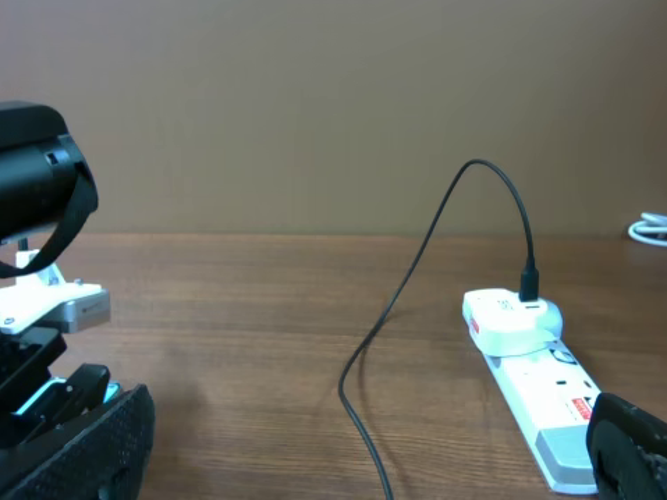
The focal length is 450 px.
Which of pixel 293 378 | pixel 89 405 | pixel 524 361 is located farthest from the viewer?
pixel 293 378

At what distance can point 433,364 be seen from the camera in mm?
389

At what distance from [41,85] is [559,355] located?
0.697m

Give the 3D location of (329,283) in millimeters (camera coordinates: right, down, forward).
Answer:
(-4, 39, 529)

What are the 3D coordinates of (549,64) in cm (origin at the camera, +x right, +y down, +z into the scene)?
(26.2, -22.5, 52.4)

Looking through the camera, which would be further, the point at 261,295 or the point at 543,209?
the point at 543,209

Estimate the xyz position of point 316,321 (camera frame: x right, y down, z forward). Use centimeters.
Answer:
(-1.6, 7.1, 45.9)

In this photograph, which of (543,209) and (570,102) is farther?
(543,209)

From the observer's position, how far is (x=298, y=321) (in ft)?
1.513

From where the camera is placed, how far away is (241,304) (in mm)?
499

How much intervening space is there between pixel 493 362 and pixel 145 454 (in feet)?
1.050

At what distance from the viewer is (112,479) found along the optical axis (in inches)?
3.37

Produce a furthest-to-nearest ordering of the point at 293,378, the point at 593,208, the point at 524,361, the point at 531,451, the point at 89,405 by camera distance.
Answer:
the point at 593,208, the point at 293,378, the point at 524,361, the point at 531,451, the point at 89,405

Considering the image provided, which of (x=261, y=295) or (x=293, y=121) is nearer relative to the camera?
(x=261, y=295)

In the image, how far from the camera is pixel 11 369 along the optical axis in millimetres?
249

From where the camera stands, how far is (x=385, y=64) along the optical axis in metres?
0.551

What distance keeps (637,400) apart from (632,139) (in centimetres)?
36.8

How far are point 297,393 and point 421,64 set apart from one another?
409 millimetres

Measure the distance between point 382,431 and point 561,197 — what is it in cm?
43.5

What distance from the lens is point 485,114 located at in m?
0.560

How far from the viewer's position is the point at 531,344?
13.60 inches

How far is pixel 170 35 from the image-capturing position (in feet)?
1.878

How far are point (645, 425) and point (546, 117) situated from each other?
562 mm
